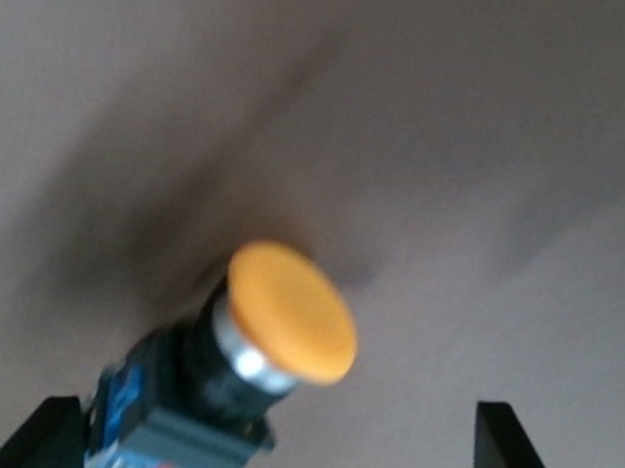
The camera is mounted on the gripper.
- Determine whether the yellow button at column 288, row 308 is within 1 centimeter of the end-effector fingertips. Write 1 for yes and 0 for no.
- 0
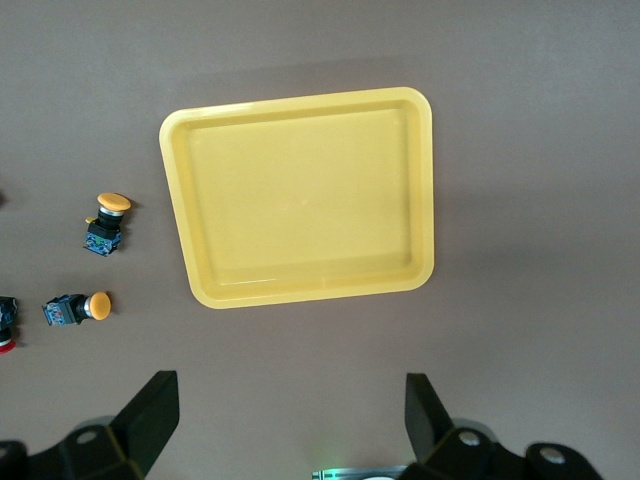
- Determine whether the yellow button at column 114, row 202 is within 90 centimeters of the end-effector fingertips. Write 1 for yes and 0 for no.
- 1
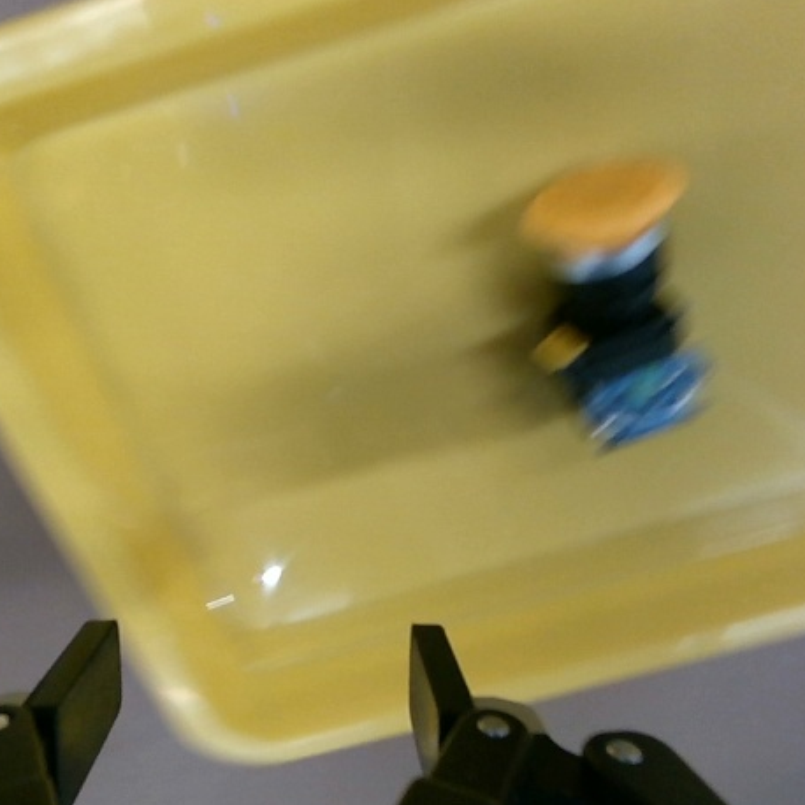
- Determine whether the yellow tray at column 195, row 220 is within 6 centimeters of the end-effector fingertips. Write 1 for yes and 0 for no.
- 0
